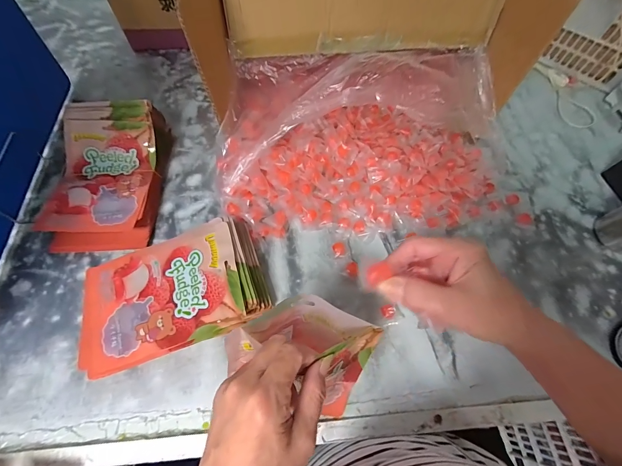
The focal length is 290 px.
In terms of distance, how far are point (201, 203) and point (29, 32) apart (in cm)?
48.5

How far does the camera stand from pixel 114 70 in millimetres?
701

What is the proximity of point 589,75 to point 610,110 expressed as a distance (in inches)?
4.26

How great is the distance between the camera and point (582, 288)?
19.01 inches

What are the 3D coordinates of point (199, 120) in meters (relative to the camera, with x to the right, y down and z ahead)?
(-0.240, -0.242, 0.628)

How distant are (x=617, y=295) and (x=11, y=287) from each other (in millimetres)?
978

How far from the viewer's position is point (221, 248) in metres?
0.43

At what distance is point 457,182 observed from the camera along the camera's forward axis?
0.52 m

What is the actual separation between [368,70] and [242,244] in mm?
336

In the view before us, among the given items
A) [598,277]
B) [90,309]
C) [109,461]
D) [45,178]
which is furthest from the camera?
[45,178]

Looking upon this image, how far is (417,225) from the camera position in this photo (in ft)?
1.72

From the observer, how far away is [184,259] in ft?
1.45

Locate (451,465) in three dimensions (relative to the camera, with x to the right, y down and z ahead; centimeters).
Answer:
(13.4, 22.3, 27.9)

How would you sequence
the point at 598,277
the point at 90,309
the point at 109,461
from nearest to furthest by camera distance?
the point at 109,461
the point at 90,309
the point at 598,277

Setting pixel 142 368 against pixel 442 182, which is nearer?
pixel 142 368

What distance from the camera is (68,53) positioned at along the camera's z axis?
0.72 meters

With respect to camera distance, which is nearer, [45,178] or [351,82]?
[351,82]

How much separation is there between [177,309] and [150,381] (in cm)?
10.3

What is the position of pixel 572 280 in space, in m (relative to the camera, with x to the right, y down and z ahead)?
(0.436, 0.080, 0.485)

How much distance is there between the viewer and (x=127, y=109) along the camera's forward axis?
52.9cm

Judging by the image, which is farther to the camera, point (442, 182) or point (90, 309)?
point (442, 182)

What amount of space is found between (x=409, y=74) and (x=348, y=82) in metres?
0.09

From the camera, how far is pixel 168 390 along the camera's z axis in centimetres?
40.1
